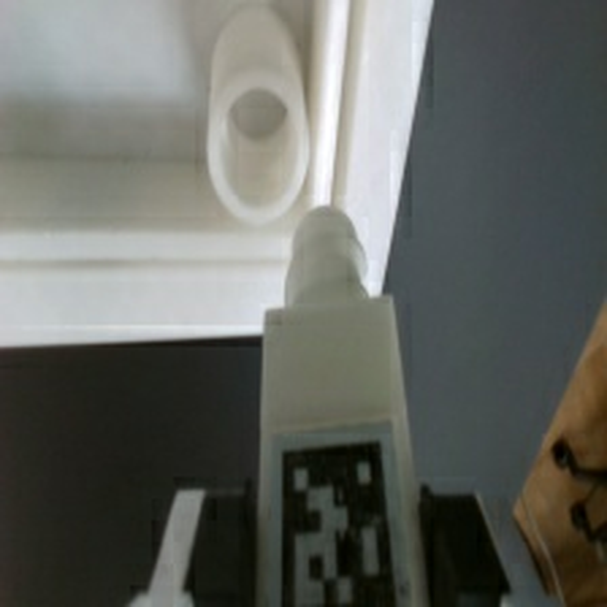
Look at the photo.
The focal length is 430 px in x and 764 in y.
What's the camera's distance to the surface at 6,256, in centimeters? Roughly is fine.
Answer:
about 14 centimeters
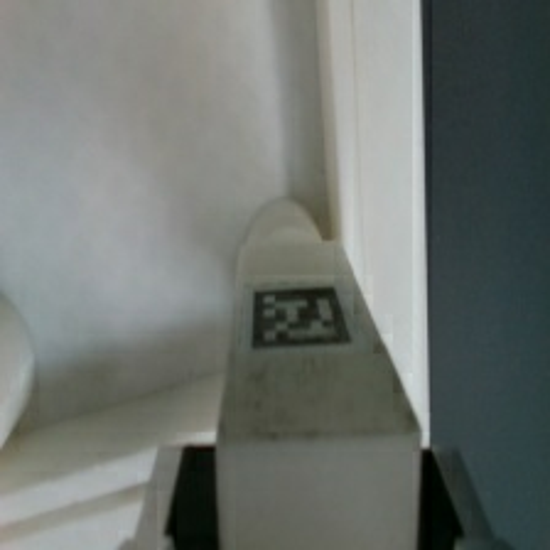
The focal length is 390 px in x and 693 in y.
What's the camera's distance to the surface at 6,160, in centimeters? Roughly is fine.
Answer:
about 14 centimeters
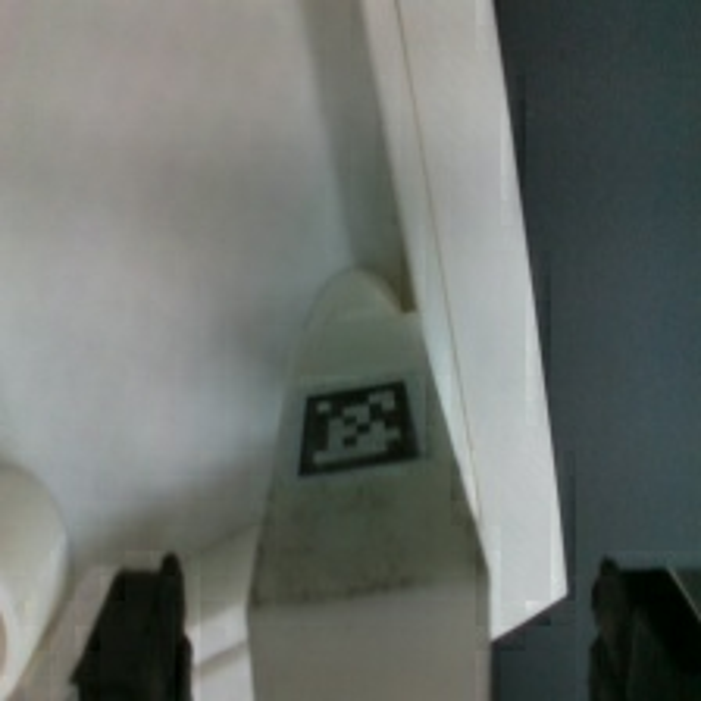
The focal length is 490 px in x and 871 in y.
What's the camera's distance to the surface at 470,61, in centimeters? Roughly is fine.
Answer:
about 12 centimeters
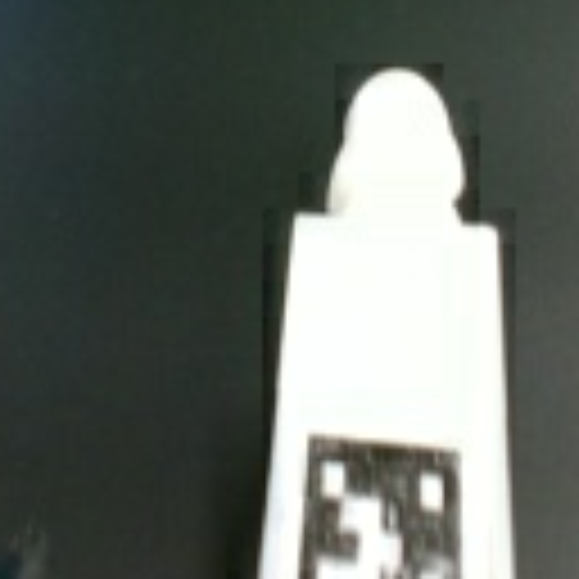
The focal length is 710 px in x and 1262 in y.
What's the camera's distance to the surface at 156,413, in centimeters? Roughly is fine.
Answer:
about 14 centimeters
